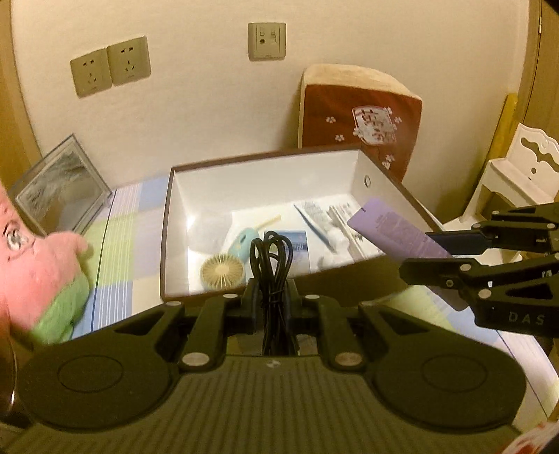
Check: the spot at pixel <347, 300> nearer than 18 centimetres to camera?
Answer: No.
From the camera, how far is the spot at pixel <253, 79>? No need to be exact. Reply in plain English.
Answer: Its depth is about 52 centimetres.
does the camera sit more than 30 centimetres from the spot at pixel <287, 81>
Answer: Yes.
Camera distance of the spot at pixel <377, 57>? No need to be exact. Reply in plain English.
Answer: It's 57 centimetres away.
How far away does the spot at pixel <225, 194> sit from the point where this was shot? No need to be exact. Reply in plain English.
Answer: I'd estimate 46 centimetres.
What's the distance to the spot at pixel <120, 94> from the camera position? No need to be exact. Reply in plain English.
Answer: About 43 centimetres.
